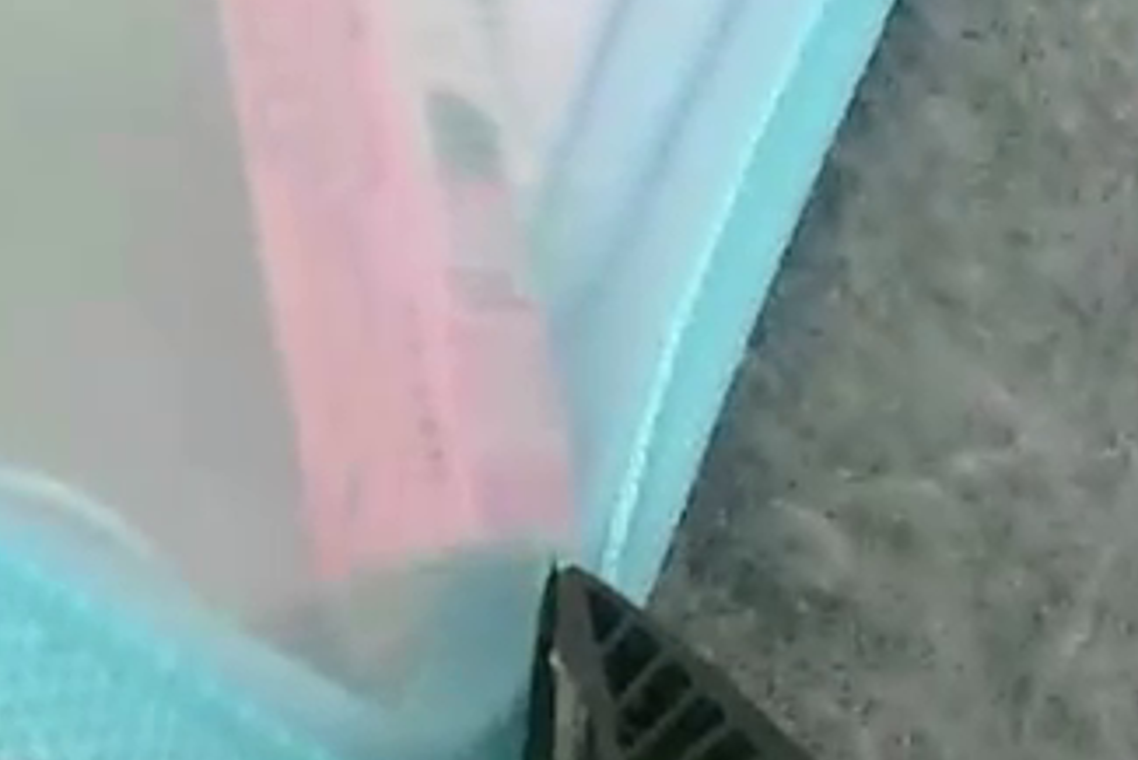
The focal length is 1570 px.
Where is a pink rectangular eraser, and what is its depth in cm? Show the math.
Pixel: (414, 334)
Edge pixels: (257, 213), (505, 169)
Apparent size = sqrt((505 - 257)**2 + (213 - 169)**2) = 252 px
Actual size ~ 2.6 cm
Depth = focal length * actual size / apparent size = 1570 * 2.6 / 252 = 16.2 cm
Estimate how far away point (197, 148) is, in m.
0.161
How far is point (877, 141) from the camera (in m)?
0.186
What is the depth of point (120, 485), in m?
0.158
